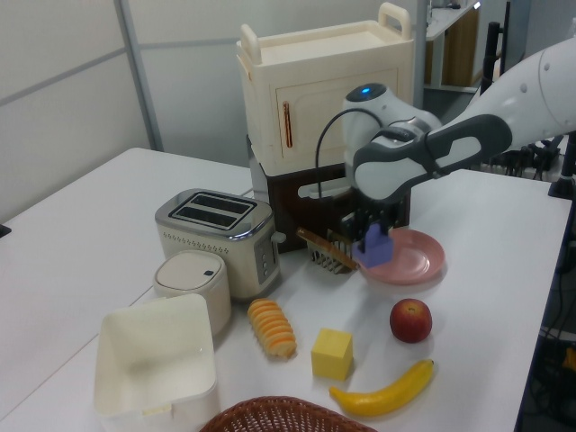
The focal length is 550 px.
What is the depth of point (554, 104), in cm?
65.5
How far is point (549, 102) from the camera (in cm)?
65.8
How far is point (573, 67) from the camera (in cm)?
62.9
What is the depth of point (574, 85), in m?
0.63
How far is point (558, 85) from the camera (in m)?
0.64
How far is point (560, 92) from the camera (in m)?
0.64
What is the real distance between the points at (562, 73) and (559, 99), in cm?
3.0
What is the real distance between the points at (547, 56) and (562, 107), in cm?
6.6
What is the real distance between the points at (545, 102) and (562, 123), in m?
0.04
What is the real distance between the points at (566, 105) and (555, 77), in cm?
3.5
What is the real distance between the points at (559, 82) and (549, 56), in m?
0.04
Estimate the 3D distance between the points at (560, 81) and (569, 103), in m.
0.03
